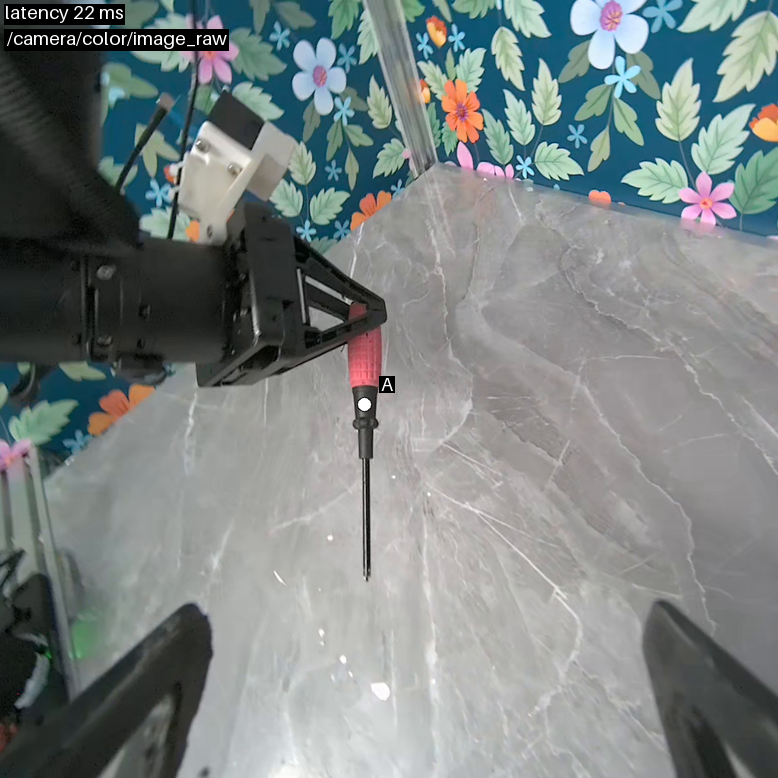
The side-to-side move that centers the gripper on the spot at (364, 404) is 3.2 centimeters left.
